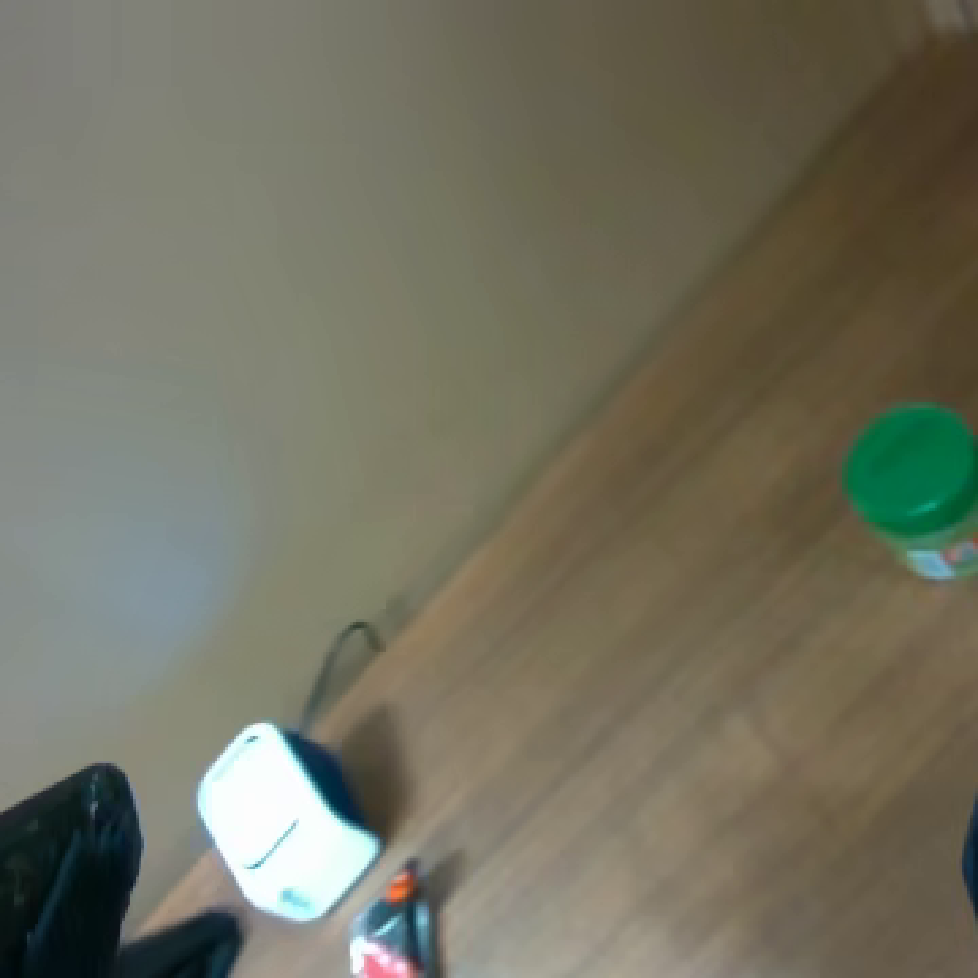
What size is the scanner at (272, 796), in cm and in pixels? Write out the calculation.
Real span ≈ 14.4 cm
Edge pixels: (240, 737), (331, 907)
Apparent span = √((331 − 240)² + (907 − 737)²) = 193 px
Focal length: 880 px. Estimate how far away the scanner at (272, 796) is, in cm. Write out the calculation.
Distance = focal length × real span / apparent span = 880 × 14.4 / 193 = 65.7 cm
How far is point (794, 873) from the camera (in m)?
0.465
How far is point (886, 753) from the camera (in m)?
0.464
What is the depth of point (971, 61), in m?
0.667
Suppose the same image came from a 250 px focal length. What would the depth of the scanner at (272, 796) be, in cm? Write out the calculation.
Distance = focal length × real span / apparent span = 250 × 14.4 / 193 = 18.7 cm
